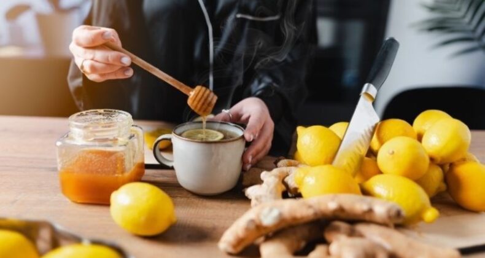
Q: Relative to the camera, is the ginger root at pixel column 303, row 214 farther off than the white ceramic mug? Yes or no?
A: No.
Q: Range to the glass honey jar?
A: Roughly 83.8cm.
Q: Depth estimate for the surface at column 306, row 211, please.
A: Roughly 71.6cm.
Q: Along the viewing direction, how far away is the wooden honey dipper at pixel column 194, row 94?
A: Roughly 87.5cm.
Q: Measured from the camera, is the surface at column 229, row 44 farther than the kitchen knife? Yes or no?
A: Yes.
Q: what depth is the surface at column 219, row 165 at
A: Roughly 85.1cm.
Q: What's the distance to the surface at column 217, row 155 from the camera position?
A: Roughly 84.4cm.
